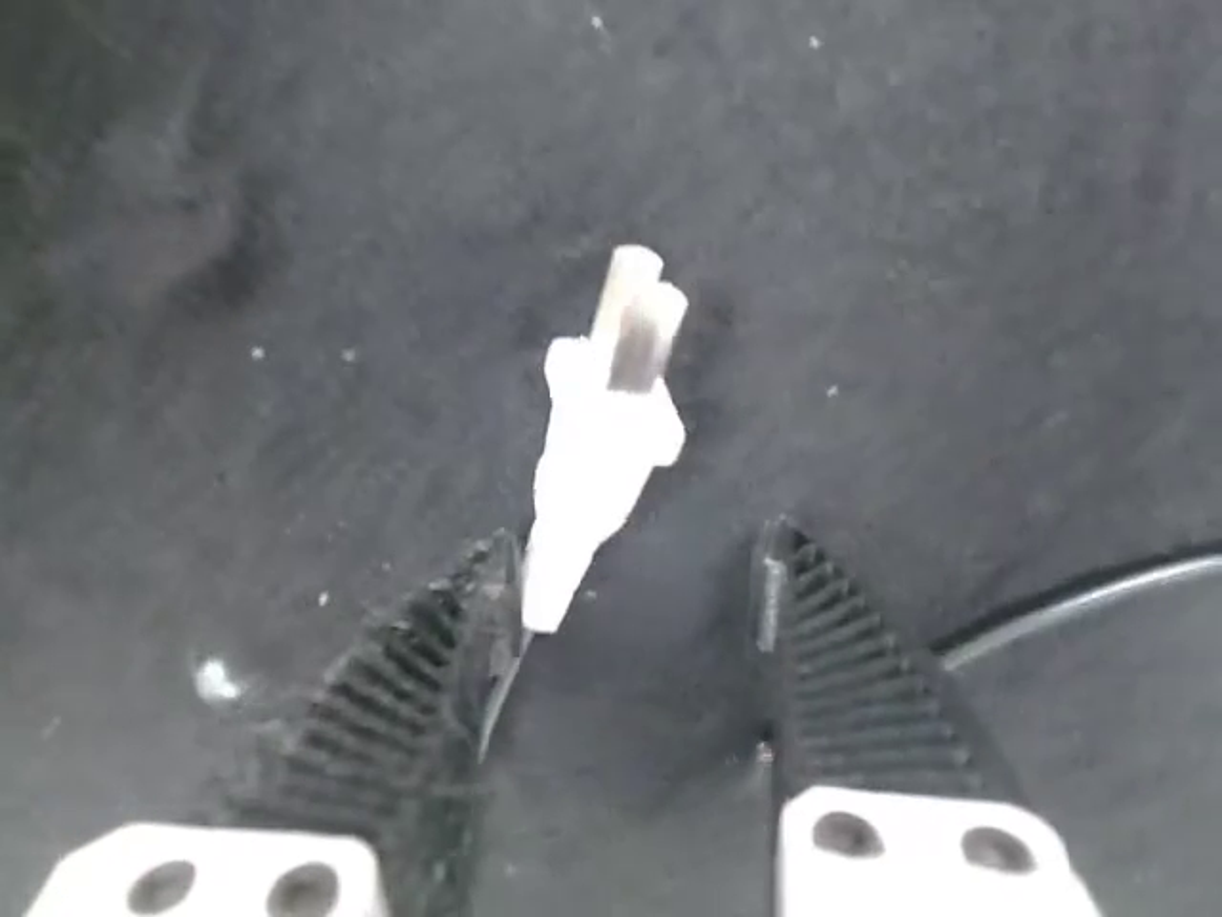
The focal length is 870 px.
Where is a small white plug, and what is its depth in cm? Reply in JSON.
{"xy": [613, 428], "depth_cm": 10.8}
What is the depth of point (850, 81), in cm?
10.7
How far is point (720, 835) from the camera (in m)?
0.145
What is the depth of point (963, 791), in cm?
8.4
